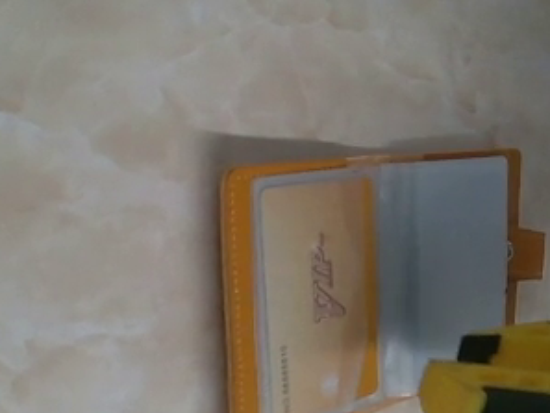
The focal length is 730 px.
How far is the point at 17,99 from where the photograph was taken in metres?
0.215

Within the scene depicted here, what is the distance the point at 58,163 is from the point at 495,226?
7.31 inches

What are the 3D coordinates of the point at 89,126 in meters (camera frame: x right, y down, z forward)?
(-0.058, -0.025, 0.228)

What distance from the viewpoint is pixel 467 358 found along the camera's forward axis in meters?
0.286

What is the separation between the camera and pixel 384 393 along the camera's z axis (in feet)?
0.950

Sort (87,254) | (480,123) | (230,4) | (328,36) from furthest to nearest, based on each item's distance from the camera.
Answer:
(480,123) → (328,36) → (230,4) → (87,254)

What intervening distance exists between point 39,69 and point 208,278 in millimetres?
89

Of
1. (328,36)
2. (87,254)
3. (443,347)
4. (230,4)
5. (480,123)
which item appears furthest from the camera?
(480,123)

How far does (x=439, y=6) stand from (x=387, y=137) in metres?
0.061

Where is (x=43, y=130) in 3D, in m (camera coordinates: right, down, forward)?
(-0.070, -0.023, 0.220)

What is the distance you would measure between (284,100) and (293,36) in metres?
0.024

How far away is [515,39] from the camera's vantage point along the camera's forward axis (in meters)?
0.334

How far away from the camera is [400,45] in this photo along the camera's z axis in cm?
29.7

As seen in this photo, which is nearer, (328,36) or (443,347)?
(328,36)

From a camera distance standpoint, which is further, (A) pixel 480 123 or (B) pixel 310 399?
(A) pixel 480 123

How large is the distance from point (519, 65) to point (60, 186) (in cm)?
21.8

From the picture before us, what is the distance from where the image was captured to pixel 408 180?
29.3 centimetres

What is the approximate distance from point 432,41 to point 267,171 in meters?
0.104

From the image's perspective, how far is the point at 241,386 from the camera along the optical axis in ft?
0.813

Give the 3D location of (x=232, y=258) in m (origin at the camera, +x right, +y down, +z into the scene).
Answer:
(-0.014, 0.017, 0.242)

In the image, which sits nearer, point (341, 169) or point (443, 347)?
point (341, 169)

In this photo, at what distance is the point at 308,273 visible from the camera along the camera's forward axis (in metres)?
0.263

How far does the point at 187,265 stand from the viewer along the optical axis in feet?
0.819
